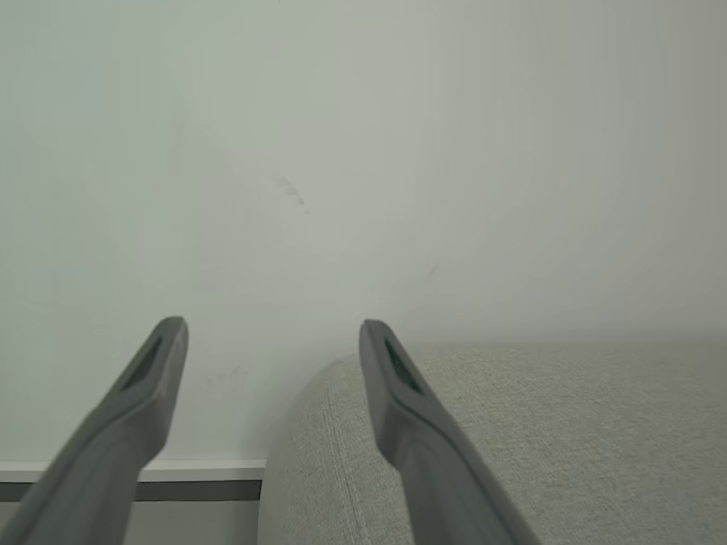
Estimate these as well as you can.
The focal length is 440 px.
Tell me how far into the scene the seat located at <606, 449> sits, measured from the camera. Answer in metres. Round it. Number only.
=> 0.27
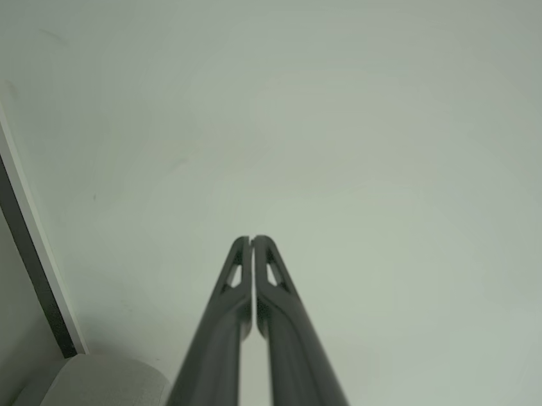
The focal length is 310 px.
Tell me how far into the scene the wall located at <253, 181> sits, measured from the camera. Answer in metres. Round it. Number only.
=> 0.59
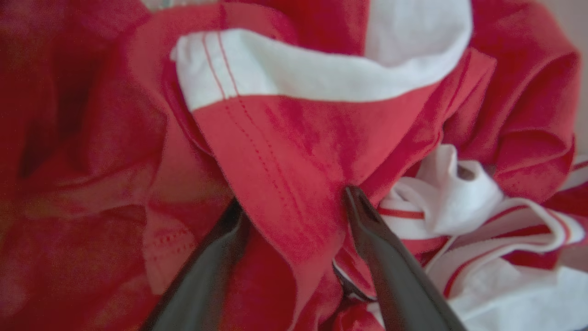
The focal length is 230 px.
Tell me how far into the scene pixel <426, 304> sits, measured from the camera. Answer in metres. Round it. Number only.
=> 0.06
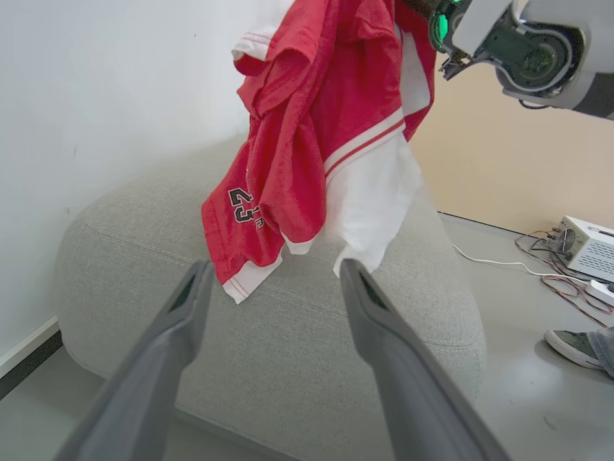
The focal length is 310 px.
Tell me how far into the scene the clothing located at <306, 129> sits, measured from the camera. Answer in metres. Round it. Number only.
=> 0.25
